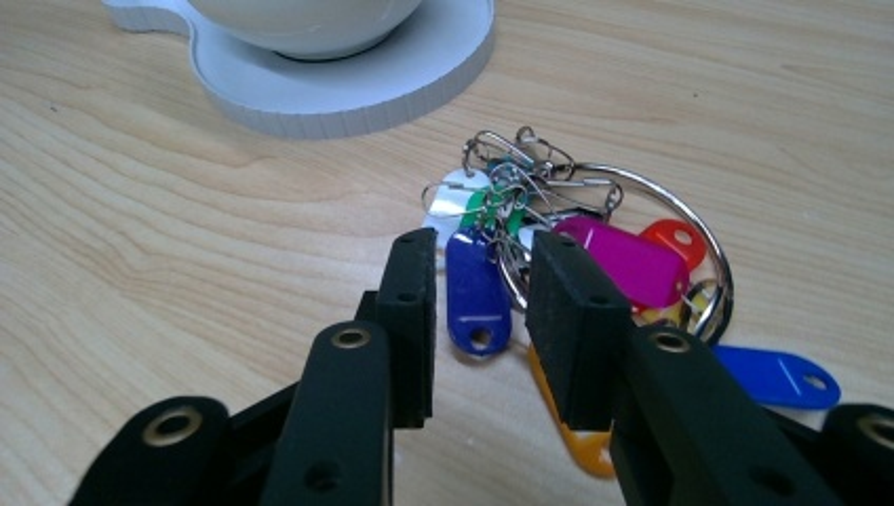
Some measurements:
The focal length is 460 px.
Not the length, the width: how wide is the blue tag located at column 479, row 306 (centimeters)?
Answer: approximately 1.9 cm
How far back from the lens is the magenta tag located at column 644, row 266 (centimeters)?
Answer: approximately 15.4 cm
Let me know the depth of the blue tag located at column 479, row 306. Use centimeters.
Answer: approximately 15.2 cm
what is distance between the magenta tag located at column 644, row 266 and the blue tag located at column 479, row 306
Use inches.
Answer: approximately 2.3 in
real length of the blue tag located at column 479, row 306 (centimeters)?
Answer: approximately 4.6 cm
